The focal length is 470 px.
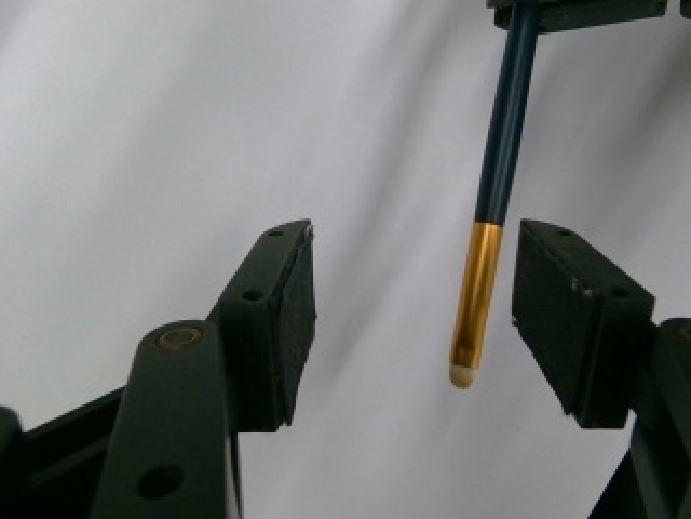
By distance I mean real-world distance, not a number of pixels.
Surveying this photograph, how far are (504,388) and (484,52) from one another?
12.3 centimetres

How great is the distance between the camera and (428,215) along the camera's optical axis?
0.545ft

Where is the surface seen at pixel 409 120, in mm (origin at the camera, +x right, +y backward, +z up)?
(23, -163, 49)

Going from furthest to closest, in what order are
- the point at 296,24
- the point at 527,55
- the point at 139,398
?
the point at 296,24, the point at 527,55, the point at 139,398

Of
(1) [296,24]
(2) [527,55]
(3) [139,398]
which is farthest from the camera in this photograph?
(1) [296,24]

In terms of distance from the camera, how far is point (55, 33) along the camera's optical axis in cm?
15.6

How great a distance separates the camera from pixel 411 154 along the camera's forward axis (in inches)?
6.46

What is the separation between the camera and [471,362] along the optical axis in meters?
0.115

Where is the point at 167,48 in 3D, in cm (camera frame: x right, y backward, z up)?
(-5.8, -15.8, 6.9)

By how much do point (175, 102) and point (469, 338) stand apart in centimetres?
12.1

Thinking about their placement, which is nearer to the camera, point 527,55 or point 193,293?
point 527,55

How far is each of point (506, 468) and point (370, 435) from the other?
0.055m

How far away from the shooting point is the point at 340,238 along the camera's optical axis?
165 mm

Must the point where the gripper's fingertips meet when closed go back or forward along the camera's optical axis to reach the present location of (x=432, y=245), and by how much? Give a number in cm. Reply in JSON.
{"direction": "forward", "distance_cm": 6.0}

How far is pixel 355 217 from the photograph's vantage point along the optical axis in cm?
16.5

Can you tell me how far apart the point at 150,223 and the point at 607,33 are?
177mm

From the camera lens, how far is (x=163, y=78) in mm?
158

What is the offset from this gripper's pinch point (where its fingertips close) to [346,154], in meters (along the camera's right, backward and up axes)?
(-0.014, -0.056, 0.032)

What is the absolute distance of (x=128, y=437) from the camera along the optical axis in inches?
2.21

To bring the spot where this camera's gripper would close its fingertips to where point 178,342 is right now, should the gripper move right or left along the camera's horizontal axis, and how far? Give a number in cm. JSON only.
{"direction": "left", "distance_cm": 4.0}

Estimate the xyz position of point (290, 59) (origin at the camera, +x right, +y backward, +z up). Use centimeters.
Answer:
(-1.8, -16.0, 6.7)

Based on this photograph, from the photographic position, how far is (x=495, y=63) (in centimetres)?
16.3

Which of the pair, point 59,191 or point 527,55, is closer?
point 527,55

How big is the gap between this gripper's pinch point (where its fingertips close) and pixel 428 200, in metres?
0.063

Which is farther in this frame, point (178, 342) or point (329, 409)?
point (329, 409)

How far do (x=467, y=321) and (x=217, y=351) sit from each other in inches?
2.37

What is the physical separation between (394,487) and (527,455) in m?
0.053
